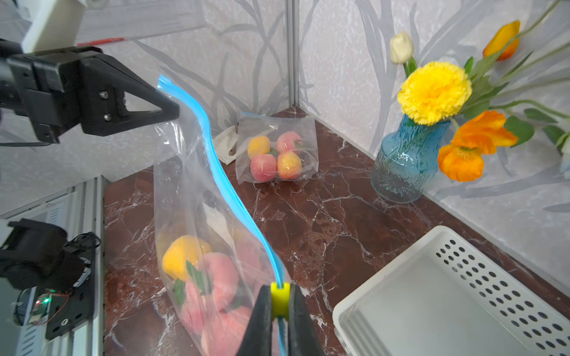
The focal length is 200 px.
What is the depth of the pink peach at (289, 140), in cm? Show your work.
Actual size ≈ 7.3 cm
Endpoints: (276, 143), (301, 139)
Size in the image = √((301 − 276)² + (143 − 139)²) = 25 px
Distance = focal length × actual size ÷ size in the image = 200 × 7.3 ÷ 25 = 58.4 cm
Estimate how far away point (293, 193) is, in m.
0.53
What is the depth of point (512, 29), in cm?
27.5
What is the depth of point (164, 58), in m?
0.56
